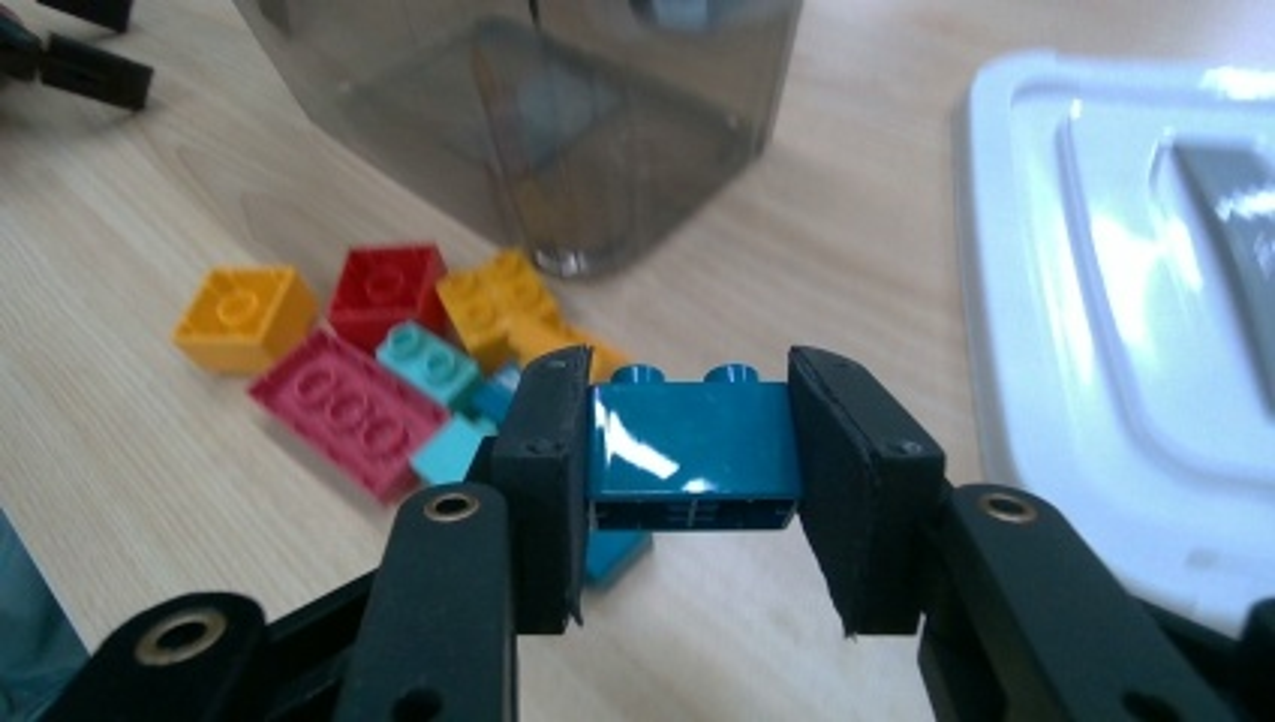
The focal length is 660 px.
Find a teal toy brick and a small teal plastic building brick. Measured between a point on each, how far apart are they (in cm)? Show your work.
Teal toy brick: pixel (443, 458), depth ≈ 18.2 cm
Small teal plastic building brick: pixel (428, 362), depth ≈ 19.4 cm
Offset in the image plane ≈ 2.8 cm
Depth offset = 19.4 − 18.2 = 1.2 cm
Straight-line distance = √(offset in the image plane² + depth offset²) = √(2.8² + 1.2²) = 3.0 cm
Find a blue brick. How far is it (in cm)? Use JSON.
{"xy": [617, 549], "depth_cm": 16.5}
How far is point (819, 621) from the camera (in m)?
0.165
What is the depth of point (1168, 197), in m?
0.234
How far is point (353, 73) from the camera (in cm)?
22.6
